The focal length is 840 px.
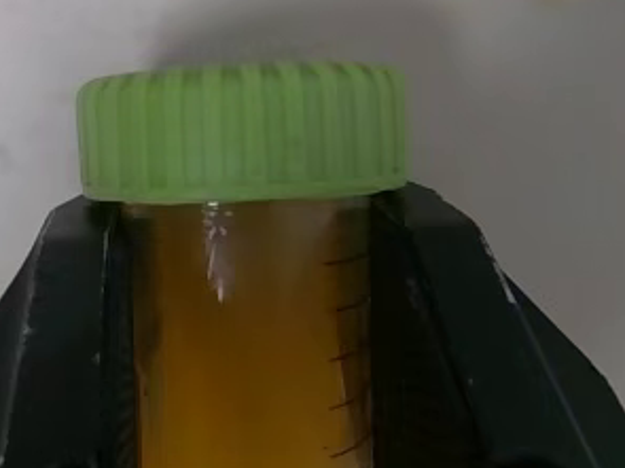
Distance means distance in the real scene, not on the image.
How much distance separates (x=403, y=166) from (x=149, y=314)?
0.099 feet

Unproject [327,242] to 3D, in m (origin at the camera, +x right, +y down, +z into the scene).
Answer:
(0.001, 0.001, 0.082)

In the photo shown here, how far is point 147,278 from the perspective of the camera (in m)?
0.082

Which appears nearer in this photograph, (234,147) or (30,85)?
(234,147)

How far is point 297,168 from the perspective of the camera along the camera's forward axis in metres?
0.077

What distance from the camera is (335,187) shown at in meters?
0.079

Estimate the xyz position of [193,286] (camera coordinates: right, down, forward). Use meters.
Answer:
(-0.011, 0.005, 0.080)

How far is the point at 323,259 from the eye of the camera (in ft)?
0.270

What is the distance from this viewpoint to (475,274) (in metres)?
0.075

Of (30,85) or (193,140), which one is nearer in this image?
(193,140)

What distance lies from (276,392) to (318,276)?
12mm

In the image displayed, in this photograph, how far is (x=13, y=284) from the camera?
0.070 metres

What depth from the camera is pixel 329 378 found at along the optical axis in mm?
85

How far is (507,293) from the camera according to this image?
7.4 centimetres

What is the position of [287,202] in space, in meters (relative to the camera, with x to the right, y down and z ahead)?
(-0.002, -0.003, 0.079)

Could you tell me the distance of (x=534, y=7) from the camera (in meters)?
0.112

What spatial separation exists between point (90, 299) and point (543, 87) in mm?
70

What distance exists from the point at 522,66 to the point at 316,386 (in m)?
0.053

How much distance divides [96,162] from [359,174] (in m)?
0.026
